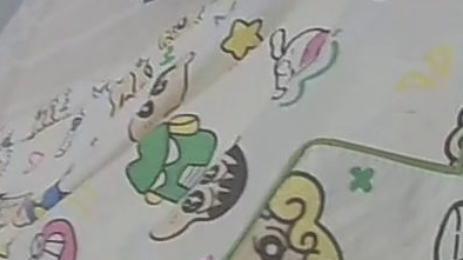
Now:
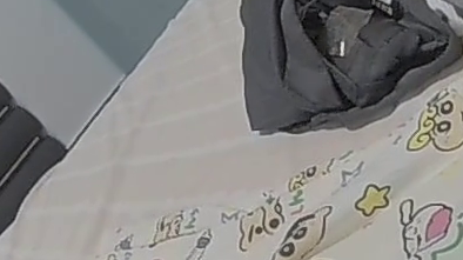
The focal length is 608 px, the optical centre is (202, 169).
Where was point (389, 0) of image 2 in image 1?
out of view
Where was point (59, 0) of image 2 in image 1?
out of view
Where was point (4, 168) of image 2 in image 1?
out of view
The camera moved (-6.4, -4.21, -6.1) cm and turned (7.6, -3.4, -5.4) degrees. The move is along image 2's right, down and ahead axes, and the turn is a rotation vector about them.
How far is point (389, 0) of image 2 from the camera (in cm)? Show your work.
Match in image 1: out of view, so can't triangulate
Depth ≈ 47.5 cm
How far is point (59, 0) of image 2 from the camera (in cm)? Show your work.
Match in image 1: out of view, so can't triangulate
Depth ≈ 263.9 cm
